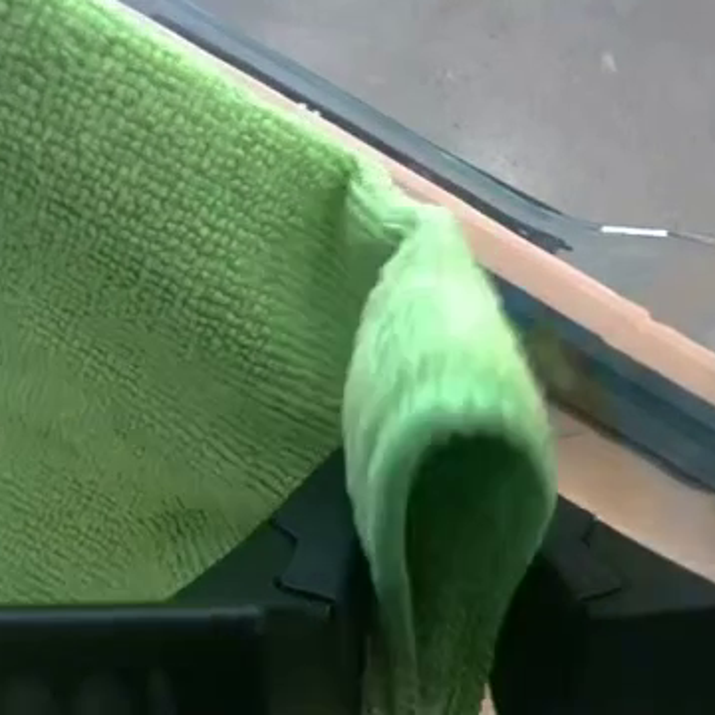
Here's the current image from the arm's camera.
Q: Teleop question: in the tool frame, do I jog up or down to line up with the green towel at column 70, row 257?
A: Up
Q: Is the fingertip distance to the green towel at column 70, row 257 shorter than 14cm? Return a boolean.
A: True
